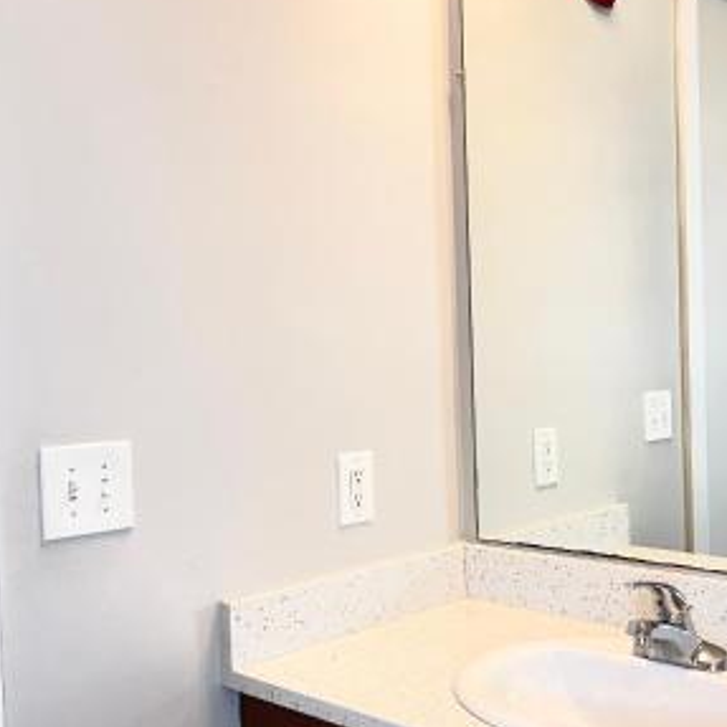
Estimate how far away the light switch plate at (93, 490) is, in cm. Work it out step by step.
Edges: (86, 442), (86, 537)
Real size ≈ 11.0 cm
Size in the image = 537 − 442 = 95 px
Focal length ≈ 980 px
Distance from the camera = focal length × real size / size in the image = 980 × 11.0 / 95 = 113.5 cm
